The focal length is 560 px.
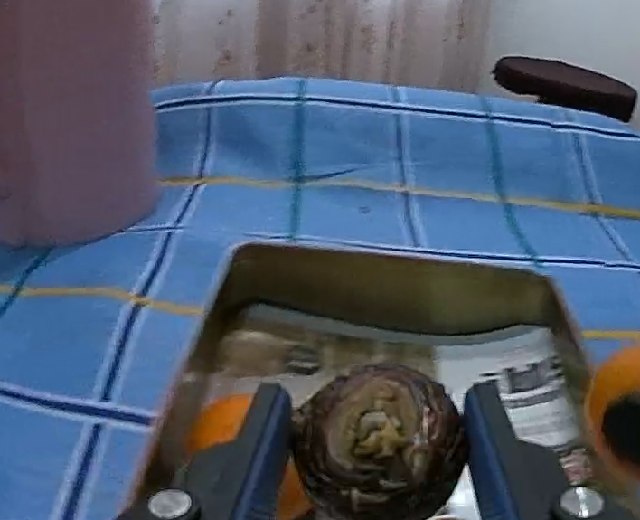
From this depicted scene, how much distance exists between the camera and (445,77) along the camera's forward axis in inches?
86.30

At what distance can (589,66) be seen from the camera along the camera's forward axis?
7.348 ft

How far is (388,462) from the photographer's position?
0.334ft

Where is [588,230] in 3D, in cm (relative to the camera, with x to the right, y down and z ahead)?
(20.0, -2.3, 37.9)

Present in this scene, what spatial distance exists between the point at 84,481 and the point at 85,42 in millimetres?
239

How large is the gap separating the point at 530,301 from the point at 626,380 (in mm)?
135

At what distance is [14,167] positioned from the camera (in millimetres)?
295

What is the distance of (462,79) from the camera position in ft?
7.636

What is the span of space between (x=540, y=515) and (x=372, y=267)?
0.180 m

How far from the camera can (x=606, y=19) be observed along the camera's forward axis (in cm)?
210.7

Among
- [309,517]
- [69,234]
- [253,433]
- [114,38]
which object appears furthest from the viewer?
[69,234]

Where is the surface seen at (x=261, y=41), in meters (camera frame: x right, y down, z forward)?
(-0.162, -0.572, 1.371)

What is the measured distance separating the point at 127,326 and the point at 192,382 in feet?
0.278

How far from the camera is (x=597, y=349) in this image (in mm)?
263

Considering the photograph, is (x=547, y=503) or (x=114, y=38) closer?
(x=547, y=503)

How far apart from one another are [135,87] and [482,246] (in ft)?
0.818

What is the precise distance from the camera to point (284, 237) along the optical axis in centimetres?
34.6

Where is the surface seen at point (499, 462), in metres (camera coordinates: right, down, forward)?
(0.030, 0.035, 0.087)

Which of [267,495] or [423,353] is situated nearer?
[267,495]

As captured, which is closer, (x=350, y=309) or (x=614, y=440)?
(x=614, y=440)

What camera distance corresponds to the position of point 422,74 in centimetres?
207.6

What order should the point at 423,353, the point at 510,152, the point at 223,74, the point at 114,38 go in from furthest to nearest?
the point at 223,74, the point at 510,152, the point at 114,38, the point at 423,353

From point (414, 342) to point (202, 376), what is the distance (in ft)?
0.348
